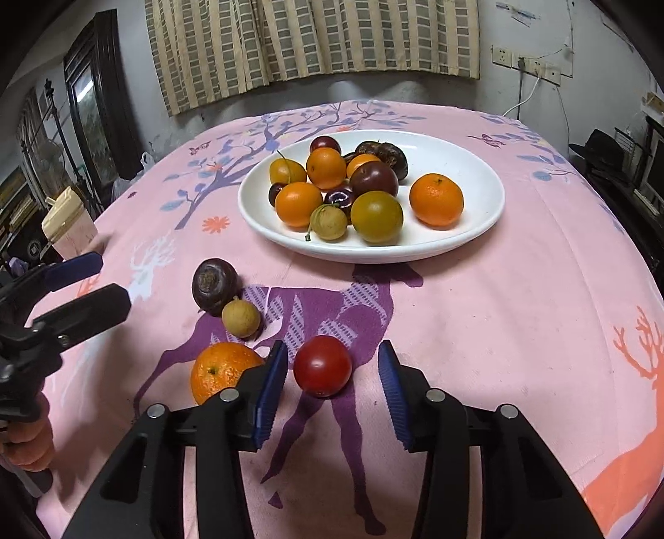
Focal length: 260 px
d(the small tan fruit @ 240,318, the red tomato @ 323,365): 6.1 cm
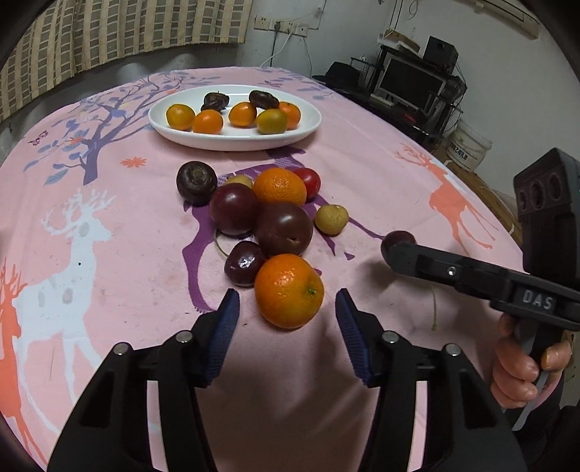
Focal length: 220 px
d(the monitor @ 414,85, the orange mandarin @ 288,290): 157.3 cm
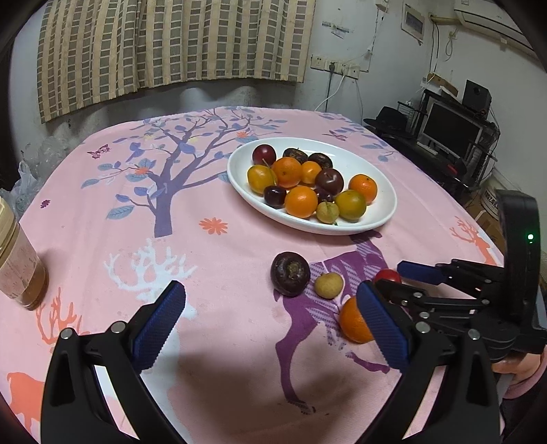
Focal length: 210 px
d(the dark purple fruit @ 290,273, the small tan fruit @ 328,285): 3.5 cm
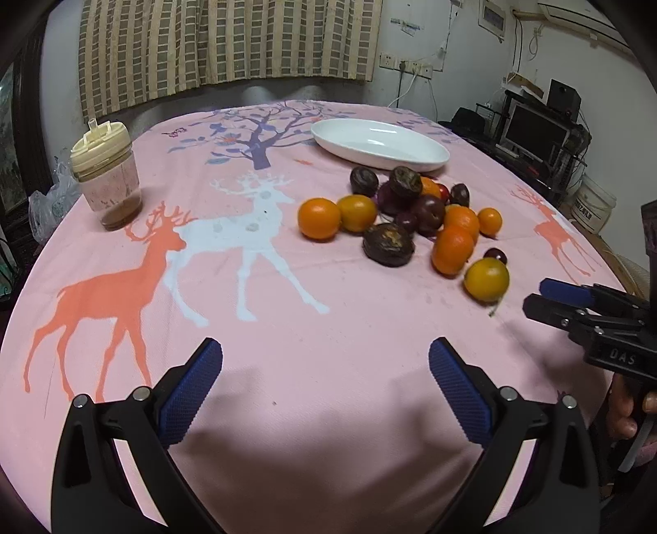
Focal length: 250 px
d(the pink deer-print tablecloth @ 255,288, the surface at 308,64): 119.0 cm
